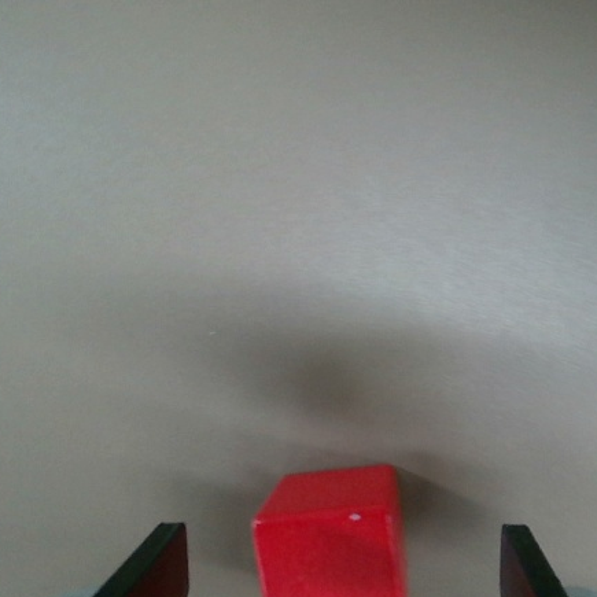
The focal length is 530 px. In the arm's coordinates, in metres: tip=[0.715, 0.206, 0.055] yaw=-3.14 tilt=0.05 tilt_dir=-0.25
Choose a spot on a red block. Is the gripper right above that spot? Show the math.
Red block: at (327, 529)
Spot straight below the gripper: (352, 509)
Gap right in the image: about -0.008 m
Gap up in the image: about -0.006 m
Image right, in the arm's axes = (cos(yaw), sin(yaw)) = (cos(-3.14), sin(-3.14)) = (-1.000, -0.002)
Image up, in the arm's axes = (-sin(yaw), cos(yaw)) = (0.002, -1.000)
Move = gap right * image right + gap up * image up = -0.008 * (-1.000, -0.002) + (-0.006) * (0.002, -1.000) = (0.008, 0.006) m
New position = tip + move = (0.715, 0.206) + (0.008, 0.006) = (0.723, 0.212) m
Length of the move = sqrt(0.008^2 + 0.006^2) = 0.010 m
Lined up (within 0.02 m)? 0.010 < 0.02, so yes
